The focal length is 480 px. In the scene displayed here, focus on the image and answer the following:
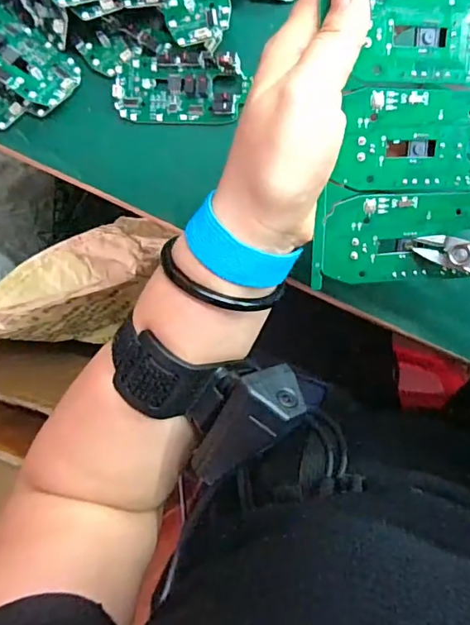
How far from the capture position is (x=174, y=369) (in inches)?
9.45

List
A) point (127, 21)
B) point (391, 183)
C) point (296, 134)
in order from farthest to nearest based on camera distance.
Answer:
point (127, 21), point (391, 183), point (296, 134)

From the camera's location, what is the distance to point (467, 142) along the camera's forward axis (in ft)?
0.686

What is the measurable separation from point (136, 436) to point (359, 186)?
0.167m

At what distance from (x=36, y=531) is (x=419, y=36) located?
0.289 metres

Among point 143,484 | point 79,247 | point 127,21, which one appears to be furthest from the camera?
point 79,247

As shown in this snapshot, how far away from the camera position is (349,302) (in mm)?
303

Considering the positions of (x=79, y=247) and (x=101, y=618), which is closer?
(x=101, y=618)

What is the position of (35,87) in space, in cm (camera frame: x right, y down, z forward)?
(-13.7, -15.9, 34.0)

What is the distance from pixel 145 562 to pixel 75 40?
13.46 inches

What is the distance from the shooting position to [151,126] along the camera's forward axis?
332 millimetres

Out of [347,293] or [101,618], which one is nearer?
[101,618]

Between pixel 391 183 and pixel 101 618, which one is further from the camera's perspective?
pixel 101 618

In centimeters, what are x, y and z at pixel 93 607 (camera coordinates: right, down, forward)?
(-6.0, 12.8, 23.9)

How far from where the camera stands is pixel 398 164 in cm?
21.2

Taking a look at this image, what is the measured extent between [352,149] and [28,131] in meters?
0.261

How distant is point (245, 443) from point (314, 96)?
0.546 ft

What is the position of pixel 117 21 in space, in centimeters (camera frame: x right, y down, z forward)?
(-8.2, -20.7, 33.0)

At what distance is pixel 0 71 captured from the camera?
337 millimetres

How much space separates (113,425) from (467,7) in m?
0.258

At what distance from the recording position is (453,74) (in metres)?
0.195

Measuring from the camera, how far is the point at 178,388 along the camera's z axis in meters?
0.245

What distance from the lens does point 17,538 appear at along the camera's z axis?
25.3 cm
